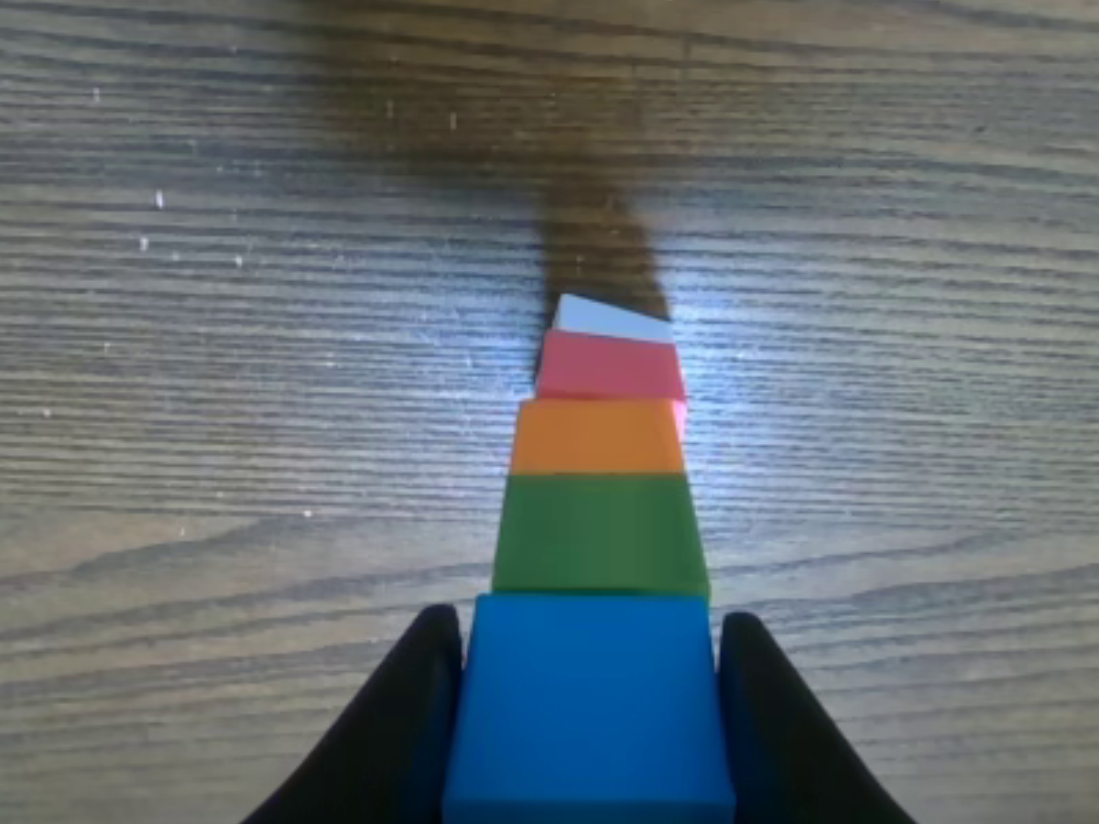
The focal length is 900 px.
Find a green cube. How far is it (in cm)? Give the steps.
Location: (597, 536)
Edge pixels: (502, 531), (700, 537)
Size in pixels = sqrt((700 - 502)^2 + (537 - 531)^2) = 198 px
Real size ≈ 2.5 cm
Depth = focal length * real size / size in pixels = 900 * 2.5 / 198 = 11.4 cm
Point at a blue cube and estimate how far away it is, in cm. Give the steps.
Location: (592, 786)
Edge pixels: (454, 731), (721, 731)
Size in pixels = 721 - 454 = 267 px
Real size ≈ 2.5 cm
Depth = focal length * real size / size in pixels = 900 * 2.5 / 267 = 8.4 cm
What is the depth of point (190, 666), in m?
0.242
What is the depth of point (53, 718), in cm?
25.0
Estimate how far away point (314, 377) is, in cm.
20.8
